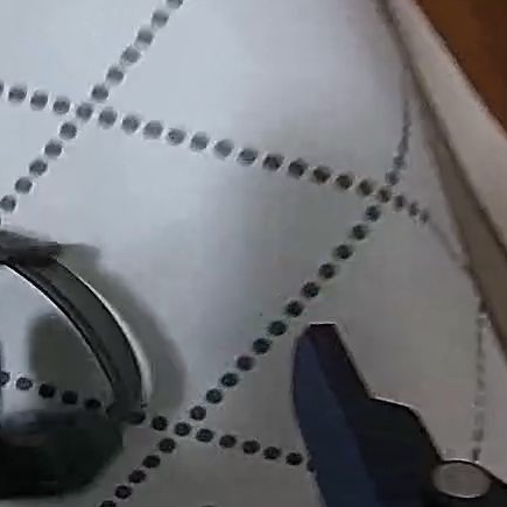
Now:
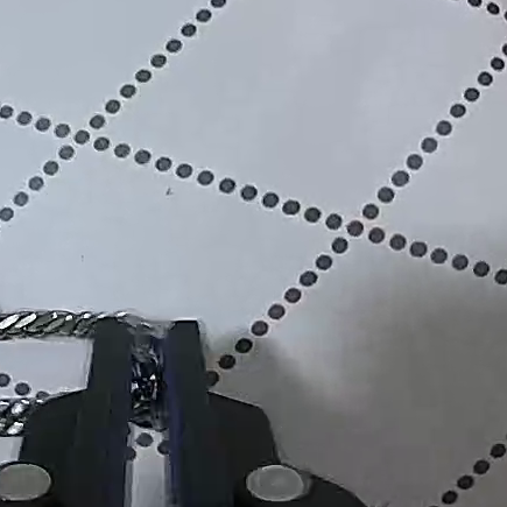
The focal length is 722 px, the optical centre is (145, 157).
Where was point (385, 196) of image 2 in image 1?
[114, 76]
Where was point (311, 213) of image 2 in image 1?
[37, 99]
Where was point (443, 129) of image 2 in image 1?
[174, 2]
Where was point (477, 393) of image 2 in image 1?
[231, 283]
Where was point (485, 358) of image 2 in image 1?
[237, 245]
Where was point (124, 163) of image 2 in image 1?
out of view
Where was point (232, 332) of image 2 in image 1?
out of view
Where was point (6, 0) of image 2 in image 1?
out of view
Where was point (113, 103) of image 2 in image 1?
out of view
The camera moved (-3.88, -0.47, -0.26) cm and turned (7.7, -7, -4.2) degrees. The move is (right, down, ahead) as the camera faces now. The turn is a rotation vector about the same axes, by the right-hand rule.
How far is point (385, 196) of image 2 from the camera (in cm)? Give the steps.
Same point in image 1: (114, 76)
Lens distortion: too large to triangulate
Depth ~ 14.6 cm
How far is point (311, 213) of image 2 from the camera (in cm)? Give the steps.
Same point in image 1: (37, 99)
Lens distortion: small
Corrected for the turn = (37, 99) rotated by (-7.7, 7, 4.2) degrees = (127, 192)
Disparity in x = 127 - 311 = -184 px
Pixels from centre = 127 - 145 = -18 px
Depth = (focal length * move right - pixels from centre * move ahead) / disparity = (722 * (-3.88) - (-18) * (-0.26)) / (-184) = (-2801.36 - 4.68) / (-184) = -2806.04 / (-184) = 15.3 cm
